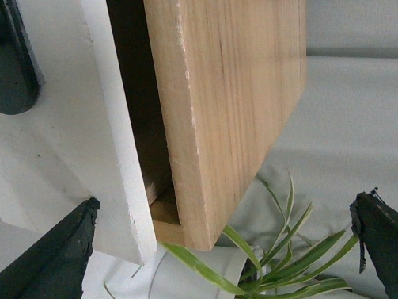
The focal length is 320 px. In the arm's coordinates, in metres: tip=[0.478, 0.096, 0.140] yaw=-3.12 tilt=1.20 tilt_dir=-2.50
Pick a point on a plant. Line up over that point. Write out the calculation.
Plant: at (273, 281)
Going straight down, the gripper lands at: (145, 197)
Error right in the picture: about 0.386 m
Error up in the picture: about -0.175 m
Picture right, in the arm's axes = (cos(yaw), sin(yaw)) = (cos(-3.12), sin(-3.12)) = (-1.000, -0.022)
Picture up, in the arm's axes = (-sin(yaw), cos(yaw)) = (0.022, -1.000)
Move = error right * picture right + error up * picture up = 0.386 * (-1.000, -0.022) + (-0.175) * (0.022, -1.000) = (-0.390, 0.167) m
Target = tip + move = (0.478, 0.096) + (-0.390, 0.167) = (0.088, 0.263) m
Length of the move = sqrt((-0.390)^2 + 0.167^2) = 0.424 m
Lined up before moving (within 0.02 m)? 0.424 >= 0.02, so no
